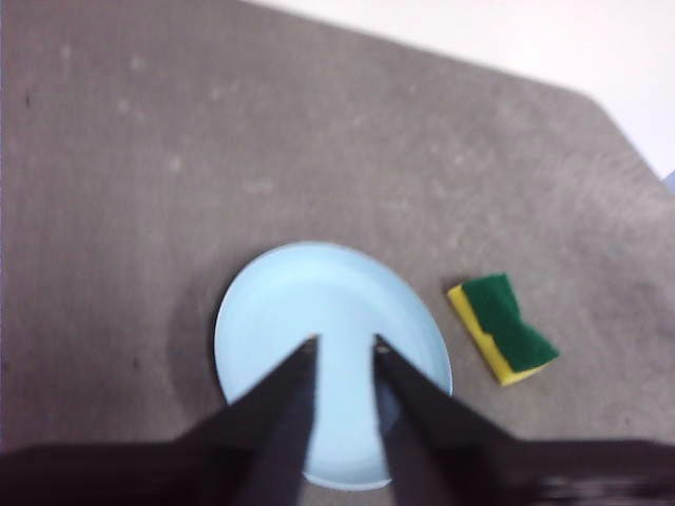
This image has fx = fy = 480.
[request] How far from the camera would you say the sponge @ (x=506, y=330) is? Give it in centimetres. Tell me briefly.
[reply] 48.0 centimeters, roughly.
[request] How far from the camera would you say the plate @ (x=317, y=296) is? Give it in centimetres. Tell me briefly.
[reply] 42.8 centimeters, roughly.
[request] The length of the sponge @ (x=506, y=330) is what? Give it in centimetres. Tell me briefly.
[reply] Roughly 10.8 centimeters.
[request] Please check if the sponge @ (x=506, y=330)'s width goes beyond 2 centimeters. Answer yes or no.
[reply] Yes
